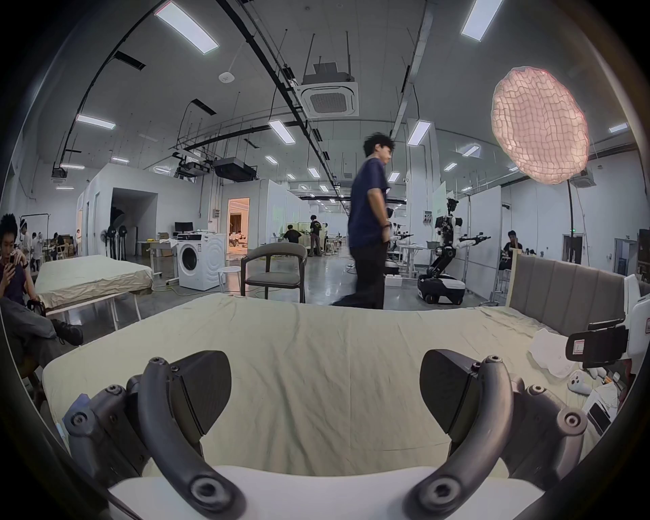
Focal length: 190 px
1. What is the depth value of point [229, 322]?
73.4 cm.
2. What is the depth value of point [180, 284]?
247.5 cm.
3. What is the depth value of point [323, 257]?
719.3 cm.
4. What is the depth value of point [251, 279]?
165.8 cm.
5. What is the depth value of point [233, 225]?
758.0 cm.
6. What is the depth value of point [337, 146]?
705.9 cm.
